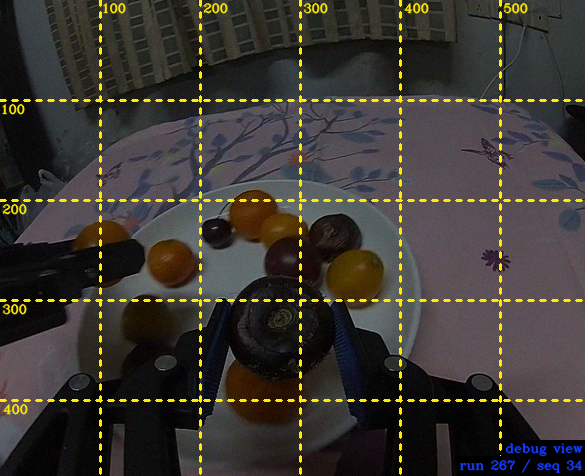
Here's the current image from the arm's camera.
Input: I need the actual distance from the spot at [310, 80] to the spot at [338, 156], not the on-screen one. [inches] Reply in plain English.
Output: The real-world distance between the spot at [310, 80] and the spot at [338, 156] is approximately 25.7 in.
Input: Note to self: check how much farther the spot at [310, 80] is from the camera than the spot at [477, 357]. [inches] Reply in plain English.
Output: With the spot at [477, 357] set to zero depth, the spot at [310, 80] sits at 28.2 in.
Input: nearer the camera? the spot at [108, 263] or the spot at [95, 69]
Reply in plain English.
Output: Between the spot at [108, 263] and the spot at [95, 69], the lens is nearest to the spot at [108, 263].
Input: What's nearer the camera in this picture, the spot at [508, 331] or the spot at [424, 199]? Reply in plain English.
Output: Between the spot at [424, 199] and the spot at [508, 331], the nearer to the camera turns out to be the spot at [508, 331].
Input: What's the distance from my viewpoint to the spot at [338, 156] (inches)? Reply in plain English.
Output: From the lens, the spot at [338, 156] is about 14.1 in away.
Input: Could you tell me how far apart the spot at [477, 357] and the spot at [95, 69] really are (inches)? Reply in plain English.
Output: The distance of the spot at [477, 357] from the spot at [95, 69] is about 49.2 in.
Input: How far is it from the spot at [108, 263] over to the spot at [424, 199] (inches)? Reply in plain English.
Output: From the spot at [108, 263] to the spot at [424, 199] it is 10.8 in.
